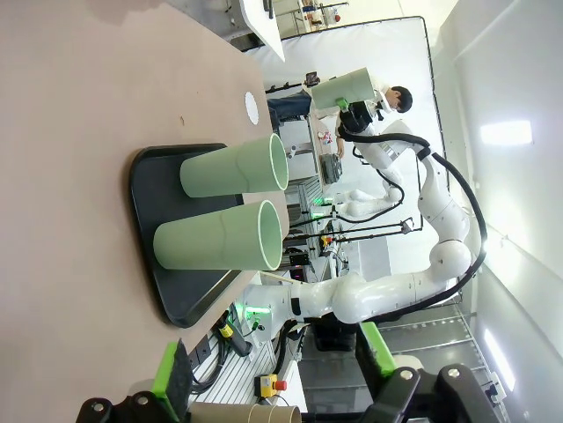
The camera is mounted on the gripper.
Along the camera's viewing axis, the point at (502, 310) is 297cm out.
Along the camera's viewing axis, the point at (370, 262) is 261cm out.
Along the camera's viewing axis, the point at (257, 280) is 108cm out.
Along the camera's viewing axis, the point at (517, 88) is 234cm out.
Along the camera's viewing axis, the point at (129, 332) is 33cm out.
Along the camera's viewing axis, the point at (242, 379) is 89cm out.
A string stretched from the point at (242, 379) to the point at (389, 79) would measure 316cm.
